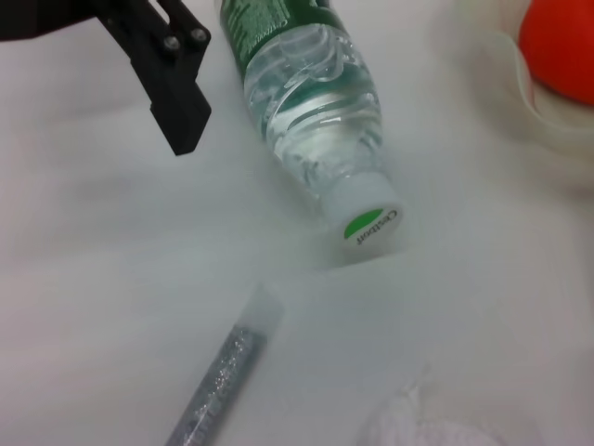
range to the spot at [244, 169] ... 11.3 inches
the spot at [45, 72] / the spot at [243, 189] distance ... 5.6 inches
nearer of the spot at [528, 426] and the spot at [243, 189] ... the spot at [528, 426]
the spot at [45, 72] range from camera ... 12.7 inches
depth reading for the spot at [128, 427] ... 8.4 inches
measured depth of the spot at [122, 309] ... 9.5 inches
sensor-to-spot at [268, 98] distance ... 10.2 inches
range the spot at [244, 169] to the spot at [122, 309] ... 3.6 inches
